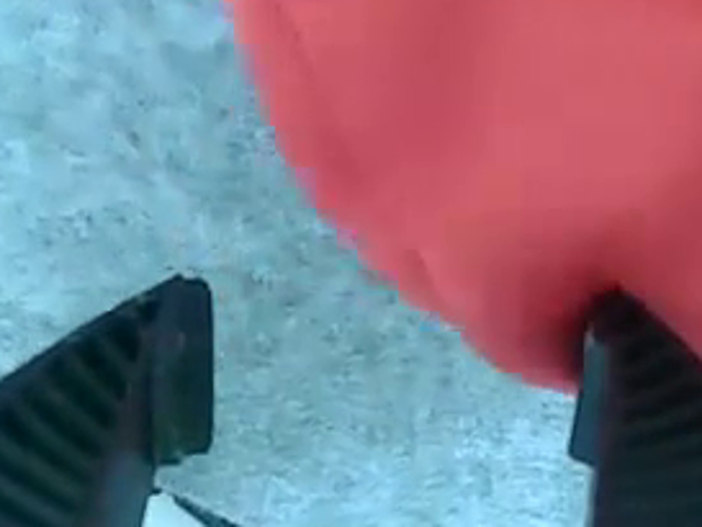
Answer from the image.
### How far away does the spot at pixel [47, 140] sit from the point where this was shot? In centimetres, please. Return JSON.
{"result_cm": 17.9}

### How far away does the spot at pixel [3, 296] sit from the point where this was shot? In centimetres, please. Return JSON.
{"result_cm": 20.8}

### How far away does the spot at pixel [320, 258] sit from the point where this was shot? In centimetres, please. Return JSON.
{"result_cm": 19.3}

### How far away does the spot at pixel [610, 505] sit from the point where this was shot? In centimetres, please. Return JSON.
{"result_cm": 10.0}

